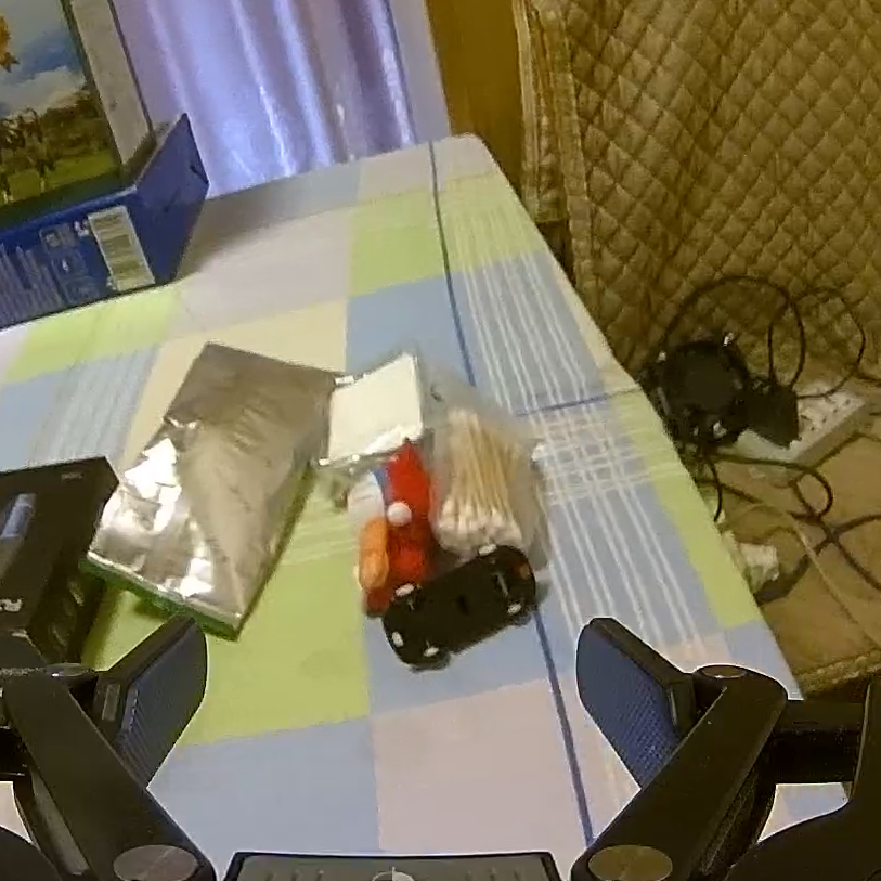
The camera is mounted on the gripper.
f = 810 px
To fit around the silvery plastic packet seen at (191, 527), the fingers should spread 8.2 cm.
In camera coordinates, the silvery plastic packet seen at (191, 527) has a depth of 38.0 cm.
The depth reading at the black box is 34.4 cm.
